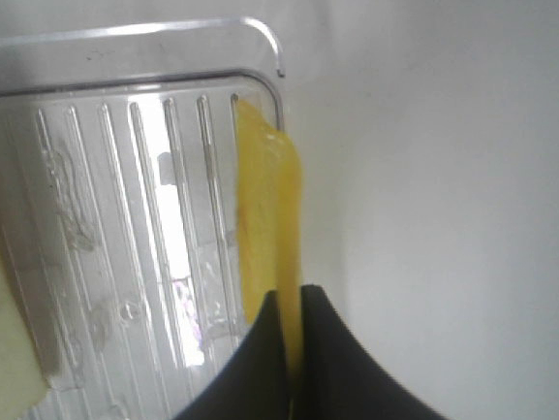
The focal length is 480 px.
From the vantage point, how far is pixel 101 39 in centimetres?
16.2

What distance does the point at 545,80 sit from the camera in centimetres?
16.2

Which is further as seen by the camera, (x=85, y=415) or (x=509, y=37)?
(x=85, y=415)

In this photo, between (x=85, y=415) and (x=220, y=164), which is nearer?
(x=220, y=164)

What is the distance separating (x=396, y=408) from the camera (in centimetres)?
6.9

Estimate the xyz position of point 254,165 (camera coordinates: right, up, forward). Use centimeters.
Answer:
(-0.9, 1.6, 17.3)

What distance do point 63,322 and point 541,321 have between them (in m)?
0.189

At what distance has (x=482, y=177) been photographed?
174 millimetres

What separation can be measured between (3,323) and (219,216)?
8.2 centimetres

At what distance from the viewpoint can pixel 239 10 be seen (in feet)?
0.517

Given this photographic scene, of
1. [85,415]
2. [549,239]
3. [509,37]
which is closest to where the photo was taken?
[509,37]

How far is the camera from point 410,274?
18.7 centimetres

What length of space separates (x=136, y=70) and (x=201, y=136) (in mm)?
31

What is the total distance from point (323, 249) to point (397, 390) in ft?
0.362

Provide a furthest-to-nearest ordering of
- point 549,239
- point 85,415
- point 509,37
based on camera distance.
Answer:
point 85,415, point 549,239, point 509,37

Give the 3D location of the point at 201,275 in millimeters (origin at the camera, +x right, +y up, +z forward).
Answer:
(-31, -26, 190)

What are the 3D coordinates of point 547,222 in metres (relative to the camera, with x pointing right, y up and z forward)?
(0.099, -0.005, 0.179)

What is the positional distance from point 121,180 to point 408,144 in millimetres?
104

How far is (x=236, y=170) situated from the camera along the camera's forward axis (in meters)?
0.176

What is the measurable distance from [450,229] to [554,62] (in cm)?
6.6

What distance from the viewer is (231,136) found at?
17.2cm

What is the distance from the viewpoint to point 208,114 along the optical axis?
169mm

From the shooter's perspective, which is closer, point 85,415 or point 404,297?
point 404,297
